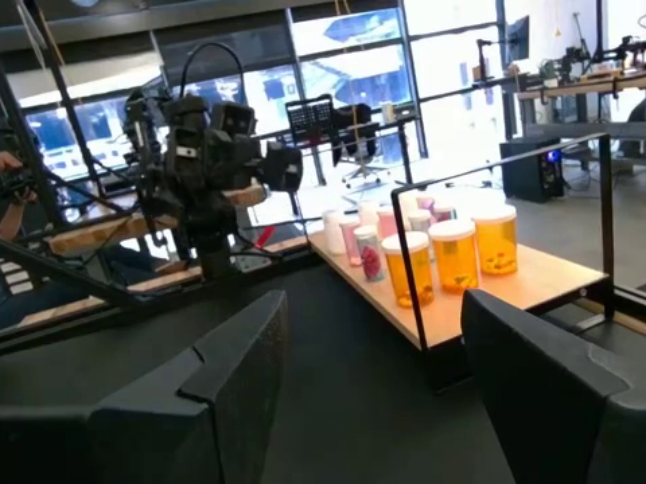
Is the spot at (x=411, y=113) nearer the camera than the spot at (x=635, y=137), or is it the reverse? spot at (x=635, y=137)
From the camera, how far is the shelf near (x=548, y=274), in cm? 43
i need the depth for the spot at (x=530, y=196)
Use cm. 358
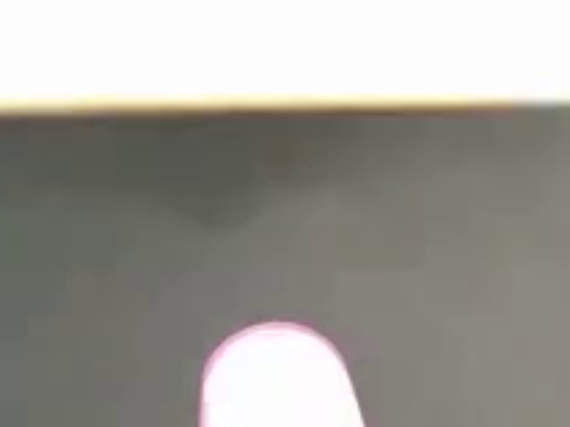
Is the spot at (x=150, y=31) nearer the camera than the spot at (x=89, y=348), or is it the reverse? spot at (x=150, y=31)
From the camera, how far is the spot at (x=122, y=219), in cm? 20
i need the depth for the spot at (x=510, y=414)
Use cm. 22
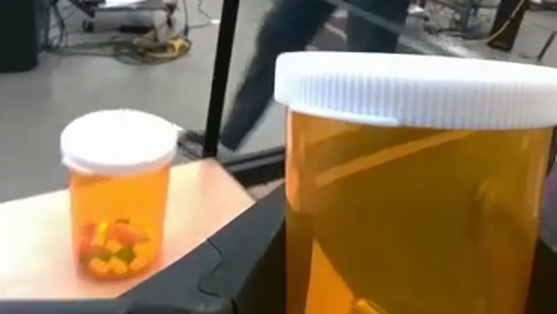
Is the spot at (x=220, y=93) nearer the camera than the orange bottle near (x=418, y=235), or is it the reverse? orange bottle near (x=418, y=235)
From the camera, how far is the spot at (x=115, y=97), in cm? 231
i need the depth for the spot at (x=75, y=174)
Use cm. 21
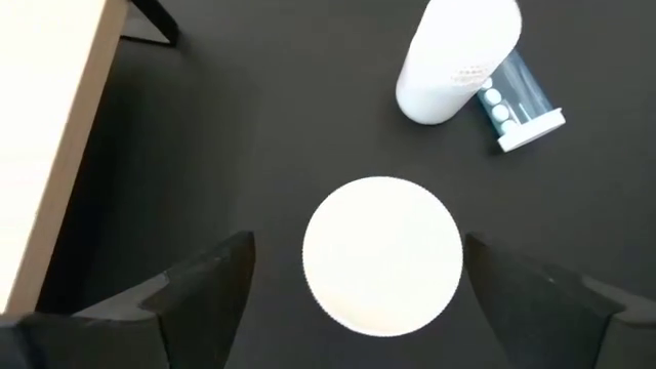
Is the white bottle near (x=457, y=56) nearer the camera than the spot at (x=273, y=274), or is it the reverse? white bottle near (x=457, y=56)
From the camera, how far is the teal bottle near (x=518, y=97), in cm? 15
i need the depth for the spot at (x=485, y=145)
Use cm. 17
